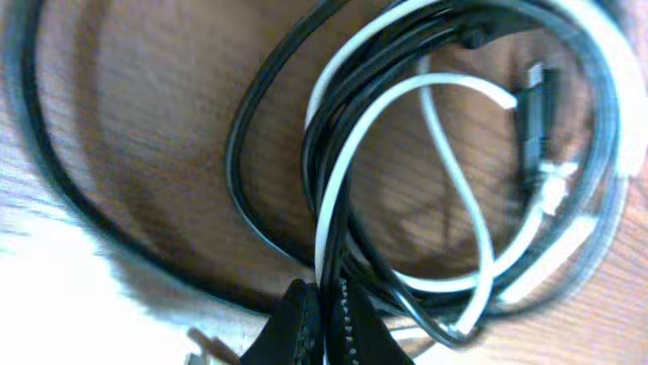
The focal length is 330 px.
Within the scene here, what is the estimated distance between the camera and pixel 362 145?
3.98 inches

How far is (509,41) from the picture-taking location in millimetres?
112

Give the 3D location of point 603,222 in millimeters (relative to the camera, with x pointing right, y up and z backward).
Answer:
(132, -19, -154)

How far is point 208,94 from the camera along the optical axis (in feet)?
0.272

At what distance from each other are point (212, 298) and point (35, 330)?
0.041m

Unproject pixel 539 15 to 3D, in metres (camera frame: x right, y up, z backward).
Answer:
(0.070, 0.055, -0.107)

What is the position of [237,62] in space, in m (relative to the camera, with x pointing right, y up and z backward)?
(-0.023, 0.031, -0.084)

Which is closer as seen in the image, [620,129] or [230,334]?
[230,334]

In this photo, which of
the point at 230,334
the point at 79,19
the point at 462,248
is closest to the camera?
the point at 79,19

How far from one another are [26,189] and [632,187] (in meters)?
0.230

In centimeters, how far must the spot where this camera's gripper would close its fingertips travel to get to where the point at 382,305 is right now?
3.1

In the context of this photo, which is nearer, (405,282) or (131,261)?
(131,261)

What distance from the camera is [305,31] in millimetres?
86

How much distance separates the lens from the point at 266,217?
95 millimetres

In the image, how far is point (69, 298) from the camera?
82mm

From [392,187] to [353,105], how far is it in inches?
1.22

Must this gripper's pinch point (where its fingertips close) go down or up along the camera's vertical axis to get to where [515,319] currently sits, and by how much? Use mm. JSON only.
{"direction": "down", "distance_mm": 28}

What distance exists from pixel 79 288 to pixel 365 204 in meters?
0.081

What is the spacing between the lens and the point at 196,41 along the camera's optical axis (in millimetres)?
79

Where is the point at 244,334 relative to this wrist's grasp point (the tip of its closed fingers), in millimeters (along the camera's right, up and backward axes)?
(-24, -13, -6)

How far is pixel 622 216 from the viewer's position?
0.520ft

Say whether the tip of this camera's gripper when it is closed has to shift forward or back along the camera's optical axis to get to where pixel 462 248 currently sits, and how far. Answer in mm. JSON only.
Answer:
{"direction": "forward", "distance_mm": 30}

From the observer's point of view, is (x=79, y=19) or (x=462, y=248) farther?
(x=462, y=248)

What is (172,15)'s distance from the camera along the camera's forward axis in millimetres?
77

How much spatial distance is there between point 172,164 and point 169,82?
0.020m

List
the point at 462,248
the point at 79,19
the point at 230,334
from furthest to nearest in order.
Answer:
the point at 462,248 → the point at 230,334 → the point at 79,19

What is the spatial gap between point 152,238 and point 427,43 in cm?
9.4
